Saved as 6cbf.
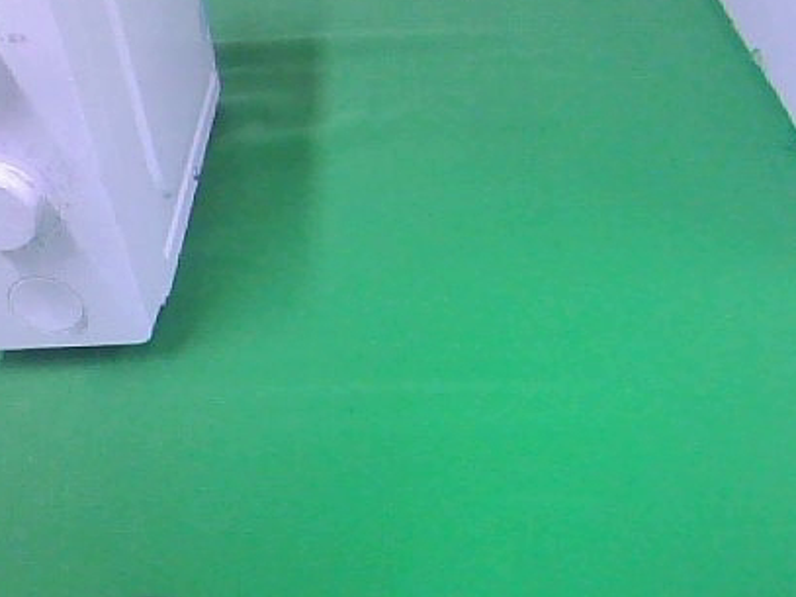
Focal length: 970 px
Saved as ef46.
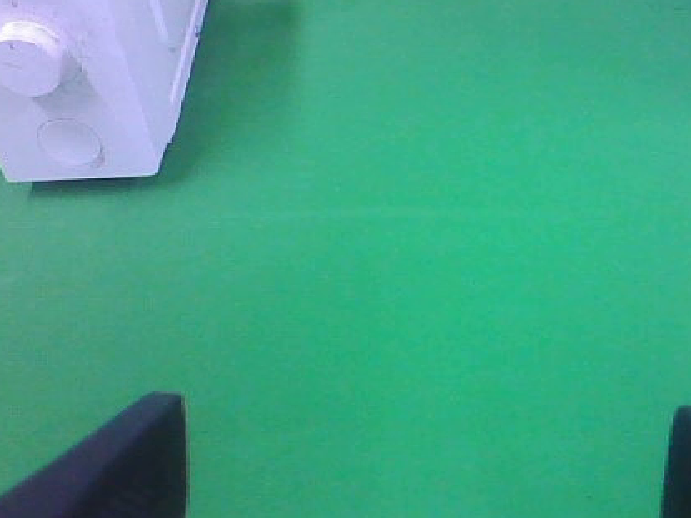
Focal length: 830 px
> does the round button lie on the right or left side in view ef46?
Left.
